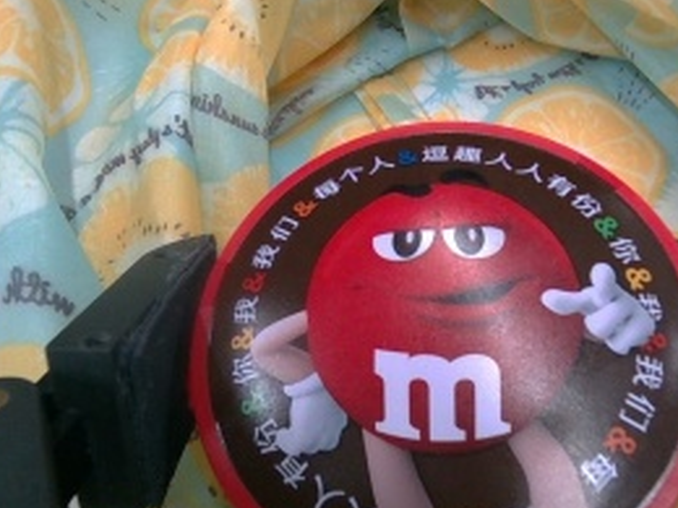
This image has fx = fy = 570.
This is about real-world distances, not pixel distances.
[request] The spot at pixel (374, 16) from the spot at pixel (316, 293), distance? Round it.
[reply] About 15cm
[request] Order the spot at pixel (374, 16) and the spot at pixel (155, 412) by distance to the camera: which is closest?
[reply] The spot at pixel (155, 412)
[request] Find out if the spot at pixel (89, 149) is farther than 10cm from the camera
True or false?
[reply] True
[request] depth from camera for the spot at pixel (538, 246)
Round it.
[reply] About 6cm
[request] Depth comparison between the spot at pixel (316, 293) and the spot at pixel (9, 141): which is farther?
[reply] The spot at pixel (9, 141)
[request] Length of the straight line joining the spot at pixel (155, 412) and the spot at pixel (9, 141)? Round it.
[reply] About 9cm
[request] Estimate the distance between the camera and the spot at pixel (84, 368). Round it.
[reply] About 7cm
